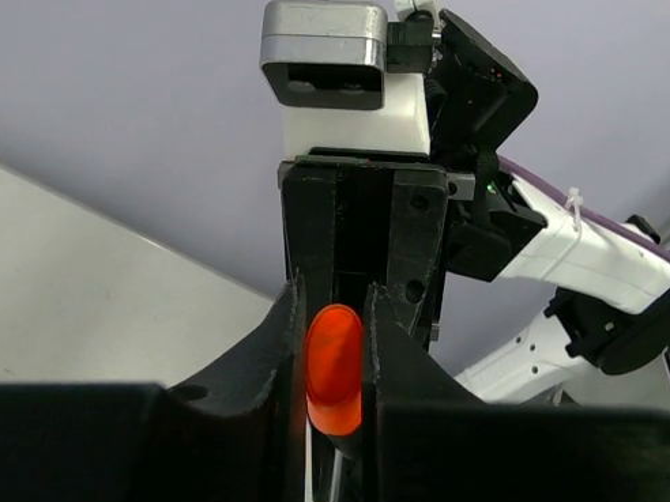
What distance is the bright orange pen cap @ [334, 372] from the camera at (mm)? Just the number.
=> 123
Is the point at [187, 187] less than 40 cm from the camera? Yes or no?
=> no
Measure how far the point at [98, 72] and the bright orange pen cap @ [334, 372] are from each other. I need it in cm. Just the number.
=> 71.6
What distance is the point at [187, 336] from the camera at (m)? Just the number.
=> 0.706
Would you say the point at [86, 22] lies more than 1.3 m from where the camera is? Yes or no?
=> no
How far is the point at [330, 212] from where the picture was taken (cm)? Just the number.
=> 20.1
